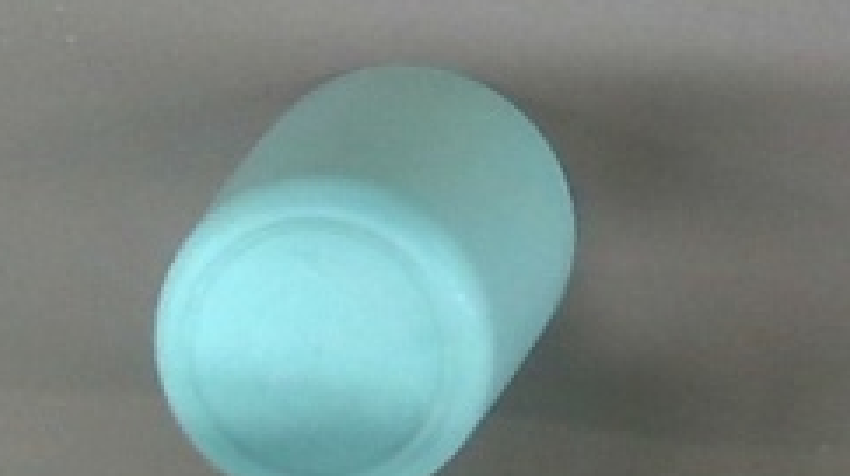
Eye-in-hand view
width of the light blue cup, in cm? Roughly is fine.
6 cm

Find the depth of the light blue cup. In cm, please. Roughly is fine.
22 cm

